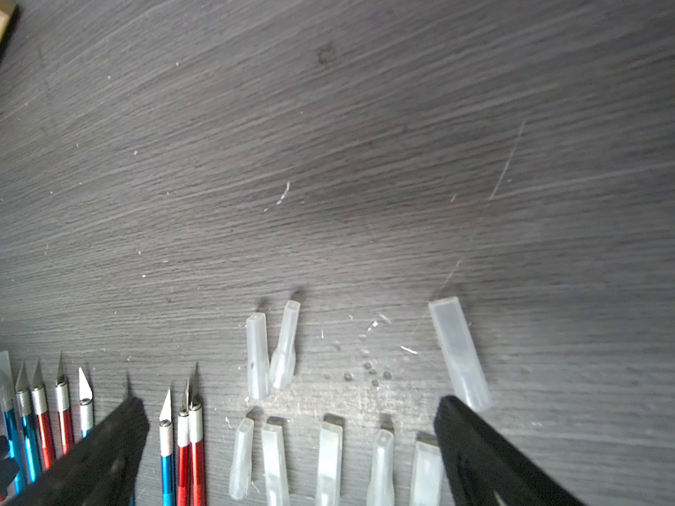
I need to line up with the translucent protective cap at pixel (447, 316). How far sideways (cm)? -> 6.1 to the right
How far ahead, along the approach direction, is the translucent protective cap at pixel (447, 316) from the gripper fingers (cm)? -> 3.6
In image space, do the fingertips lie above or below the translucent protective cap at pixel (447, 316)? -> below
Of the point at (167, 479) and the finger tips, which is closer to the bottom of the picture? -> the point at (167, 479)
